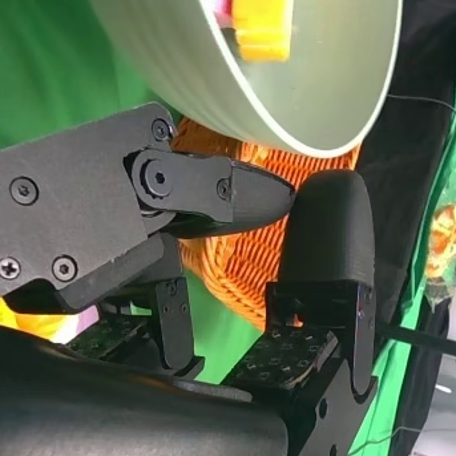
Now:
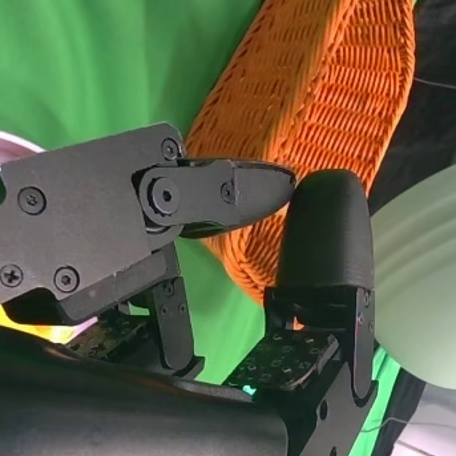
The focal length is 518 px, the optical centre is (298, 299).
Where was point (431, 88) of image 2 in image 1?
[402, 102]
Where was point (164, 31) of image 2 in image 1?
[127, 72]
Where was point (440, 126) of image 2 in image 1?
[415, 137]
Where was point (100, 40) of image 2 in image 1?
[66, 86]
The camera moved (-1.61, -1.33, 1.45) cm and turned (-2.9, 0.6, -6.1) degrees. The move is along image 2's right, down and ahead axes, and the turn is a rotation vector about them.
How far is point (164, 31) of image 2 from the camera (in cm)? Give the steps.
Match in image 1: (127, 72)
Lens distortion: small
With the camera's turn undone = (127, 72) rotated by (2.9, -0.6, 6.1) degrees = (144, 21)
Parallax in x = 144 - 164 = -20 px
Pixels from centre = 144 - 298 = -154 px
Depth = (focal length · move right - pixels from centre · move ahead) / parallax = (518 · (-1.61) - (-154) · 1.45) / (-20) = (-833.98 - (-223.3)) / (-20) = -610.68 / (-20) = 30.5 cm
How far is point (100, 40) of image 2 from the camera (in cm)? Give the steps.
Match in image 1: (66, 86)
Lens distortion: small
With the camera's turn undone = (66, 86) rotated by (2.9, -0.6, 6.1) degrees = (80, 29)
Parallax in x = 80 - 100 = -20 px
Pixels from centre = 80 - 298 = -218 px
Depth = (focal length · move right - pixels from centre · move ahead) / parallax = (518 · (-1.61) - (-218) · 1.45) / (-20) = (-833.98 - (-316.1)) / (-20) = -517.88 / (-20) = 25.9 cm
